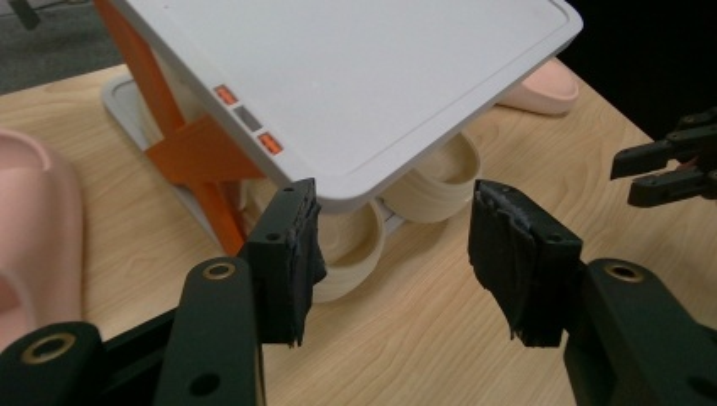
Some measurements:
So how far away from us is pixel column 384, row 268 in this picture? I need it in inches. Digits only.
12.1
So how far away from us is pixel column 432, row 313 in this picture? I need it in inches. Digits only.
11.7
So how far away from us is pixel column 533, row 197 in this picture? I need it in inches. Digits only.
15.4
So how far away from us is pixel column 396, row 200 in this picture? I need it in inches. Digits only.
11.9
So how far away from us is pixel column 501, row 381 in this picture? I need it in inches. Digits only.
11.2
So how far away from us is pixel column 144, row 119 in this picture? I need it in inches. Digits only.
11.2
What's the distance between pixel column 432, row 313 and pixel column 384, row 268? I need it in inches. Digits only.
2.1
How far from the camera would you say pixel column 396, row 252 is? I need it in inches. Digits only.
12.5
